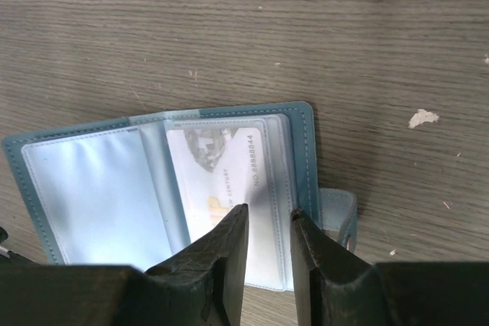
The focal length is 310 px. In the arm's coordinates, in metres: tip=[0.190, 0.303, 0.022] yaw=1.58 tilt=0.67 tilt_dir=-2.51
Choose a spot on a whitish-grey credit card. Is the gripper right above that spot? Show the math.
Whitish-grey credit card: at (223, 176)
Spot straight below the gripper: (269, 214)
Gap right in the picture: about -0.024 m
Gap up in the picture: about 0.016 m
Picture right, in the arm's axes = (cos(yaw), sin(yaw)) = (cos(1.58), sin(1.58)) = (-0.009, 1.000)
Picture up, in the arm's axes = (-sin(yaw), cos(yaw)) = (-1.000, -0.009)
Move = gap right * picture right + gap up * picture up = -0.024 * (-0.009, 1.000) + 0.016 * (-1.000, -0.009) = (-0.016, -0.024) m
Target = tip + move = (0.190, 0.303) + (-0.016, -0.024) = (0.174, 0.279) m
Distance to move = sqrt((-0.016)^2 + (-0.024)^2) = 0.029 m
Lined up (within 0.02 m)? 0.029 >= 0.02, so no
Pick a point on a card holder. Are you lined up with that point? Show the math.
Card holder: at (132, 181)
Spot straight below the gripper: (269, 214)
Gap right in the picture: about -0.071 m
Gap up in the picture: about 0.012 m
Picture right, in the arm's axes = (cos(yaw), sin(yaw)) = (cos(1.58), sin(1.58)) = (-0.009, 1.000)
Picture up, in the arm's axes = (-sin(yaw), cos(yaw)) = (-1.000, -0.009)
Move = gap right * picture right + gap up * picture up = -0.071 * (-0.009, 1.000) + 0.012 * (-1.000, -0.009) = (-0.011, -0.071) m
Target = tip + move = (0.190, 0.303) + (-0.011, -0.071) = (0.179, 0.232) m
Distance to move = sqrt((-0.011)^2 + (-0.071)^2) = 0.072 m
Lined up (within 0.02 m)? 0.072 >= 0.02, so no
